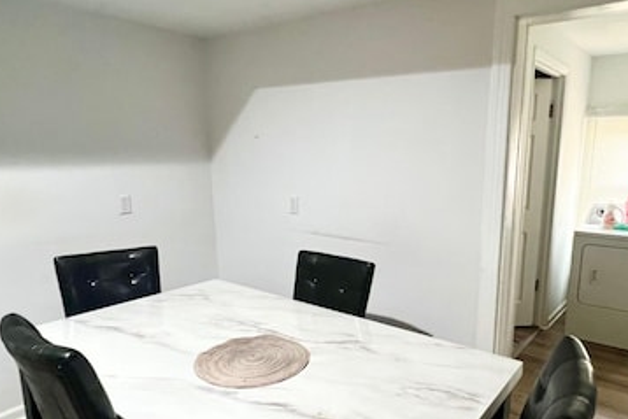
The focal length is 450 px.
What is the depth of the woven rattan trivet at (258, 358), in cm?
143.2
